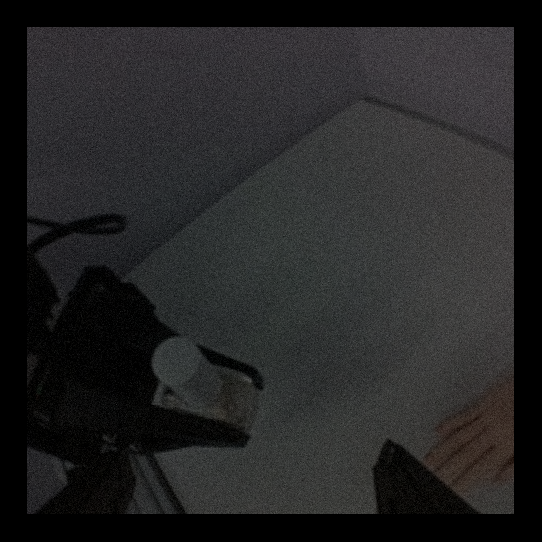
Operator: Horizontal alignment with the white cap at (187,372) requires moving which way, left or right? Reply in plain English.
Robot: The lateral correction needed for the white cap at (187,372) is to the left.
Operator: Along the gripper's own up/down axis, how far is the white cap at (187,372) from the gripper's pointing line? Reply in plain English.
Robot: In the gripper frame, the vertical correction needed to align with the white cap at (187,372) is 0.5 cm up.
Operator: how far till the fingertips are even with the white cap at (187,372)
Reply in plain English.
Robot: In the pointing direction, the distance still to close between the jaws and the white cap at (187,372) is 3.5 cm.
